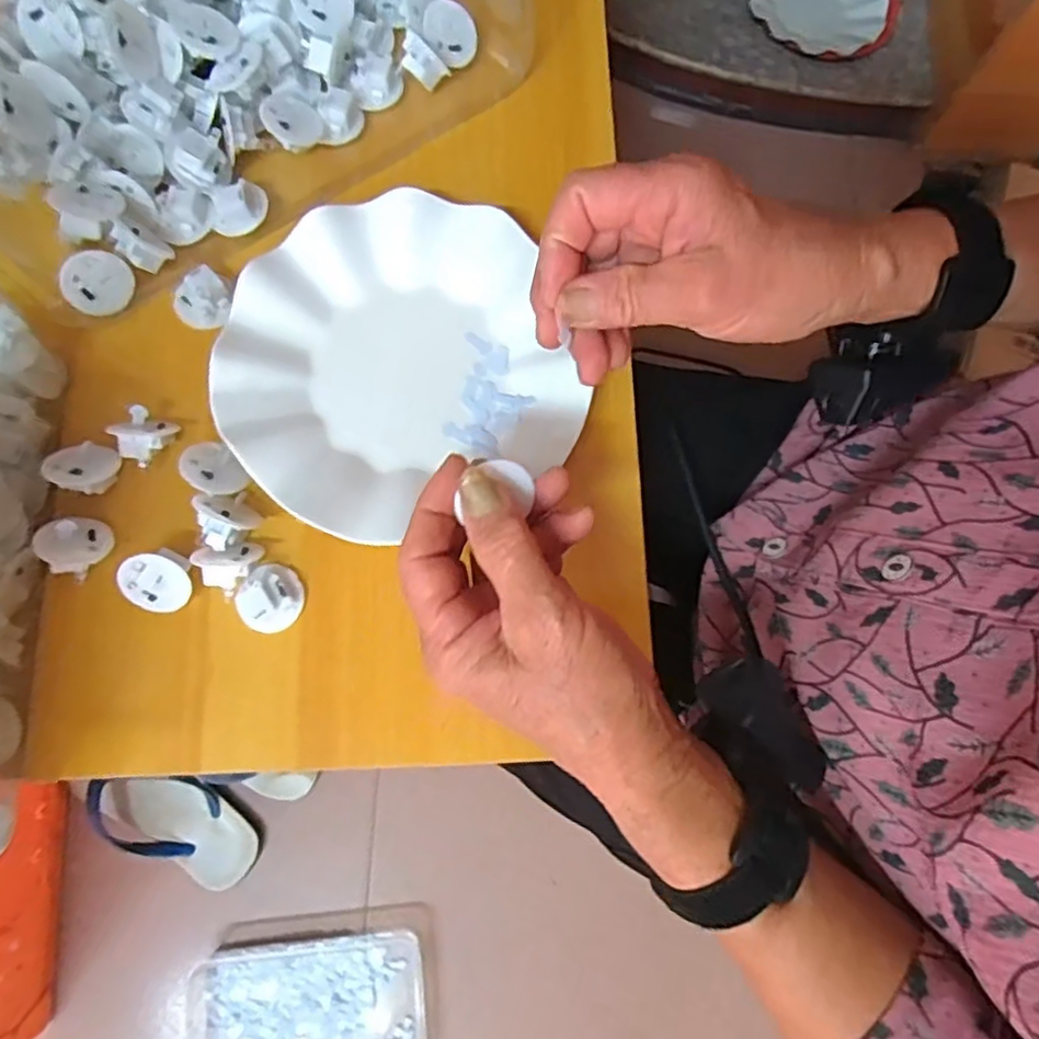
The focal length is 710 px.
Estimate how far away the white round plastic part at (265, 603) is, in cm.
34.6
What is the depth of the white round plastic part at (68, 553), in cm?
34.2
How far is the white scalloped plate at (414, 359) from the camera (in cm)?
36.7
